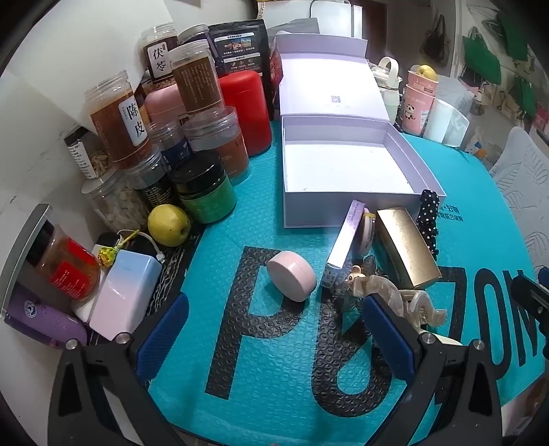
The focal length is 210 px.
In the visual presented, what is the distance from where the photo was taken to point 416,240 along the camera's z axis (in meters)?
0.197

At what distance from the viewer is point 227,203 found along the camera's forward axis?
0.899ft

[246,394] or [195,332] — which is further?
[195,332]

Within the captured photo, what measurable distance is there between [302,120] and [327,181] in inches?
5.68

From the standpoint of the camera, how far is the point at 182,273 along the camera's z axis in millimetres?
241

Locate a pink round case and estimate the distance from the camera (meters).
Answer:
[292,280], 0.181 meters

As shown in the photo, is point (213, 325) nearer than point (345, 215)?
Yes

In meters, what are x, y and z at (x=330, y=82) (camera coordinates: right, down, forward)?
(0.123, -0.321, 0.355)

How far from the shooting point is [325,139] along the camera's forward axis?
389mm

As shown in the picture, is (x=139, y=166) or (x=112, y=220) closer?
(x=139, y=166)

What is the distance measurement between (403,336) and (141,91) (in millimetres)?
459

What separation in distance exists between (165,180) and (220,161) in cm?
8.2

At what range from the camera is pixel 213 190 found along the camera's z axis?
0.812 ft

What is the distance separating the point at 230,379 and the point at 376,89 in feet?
1.845

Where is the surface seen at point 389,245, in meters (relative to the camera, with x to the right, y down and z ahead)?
(0.128, 0.014, 0.208)

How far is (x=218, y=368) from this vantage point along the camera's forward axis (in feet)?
0.552

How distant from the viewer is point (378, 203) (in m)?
0.228

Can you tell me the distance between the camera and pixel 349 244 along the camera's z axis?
7.42 inches
